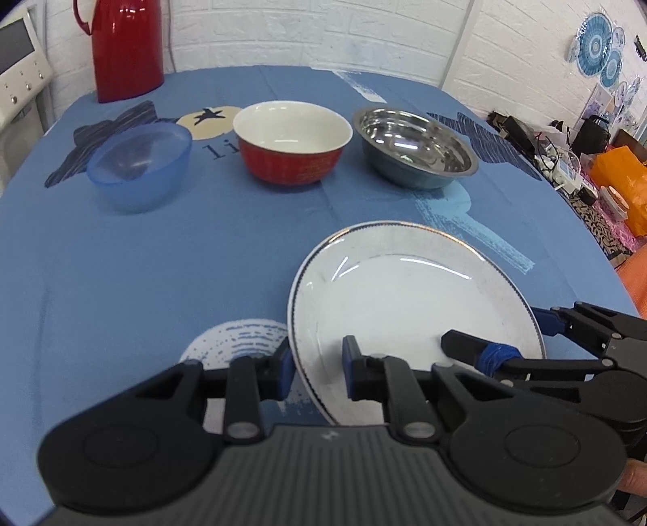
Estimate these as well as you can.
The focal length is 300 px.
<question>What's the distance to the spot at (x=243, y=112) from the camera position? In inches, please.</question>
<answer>Its depth is about 9.8 inches.</answer>
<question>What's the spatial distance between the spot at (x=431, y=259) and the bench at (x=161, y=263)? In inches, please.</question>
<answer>They're about 8.0 inches apart.</answer>
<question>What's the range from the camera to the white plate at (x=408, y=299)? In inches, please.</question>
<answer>The camera is 7.9 inches from the white plate at (x=408, y=299).</answer>
